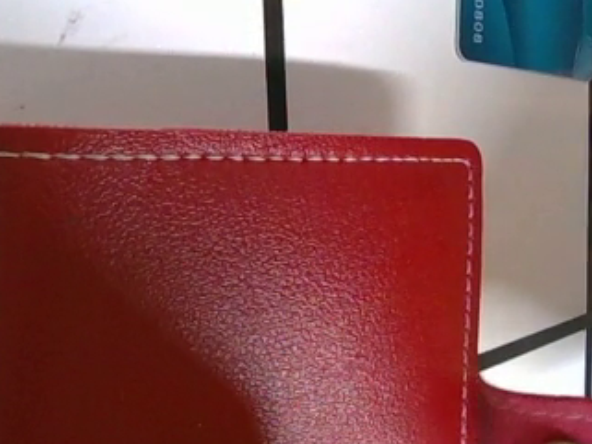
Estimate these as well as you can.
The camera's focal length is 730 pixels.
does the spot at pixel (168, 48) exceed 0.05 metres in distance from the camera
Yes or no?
yes
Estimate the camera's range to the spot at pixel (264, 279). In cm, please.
9.0 centimetres
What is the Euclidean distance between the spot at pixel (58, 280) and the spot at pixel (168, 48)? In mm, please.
40 millimetres
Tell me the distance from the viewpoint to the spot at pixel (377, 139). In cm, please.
10.0 centimetres
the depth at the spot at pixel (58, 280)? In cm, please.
7.6 centimetres
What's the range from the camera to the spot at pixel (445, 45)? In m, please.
0.141 metres
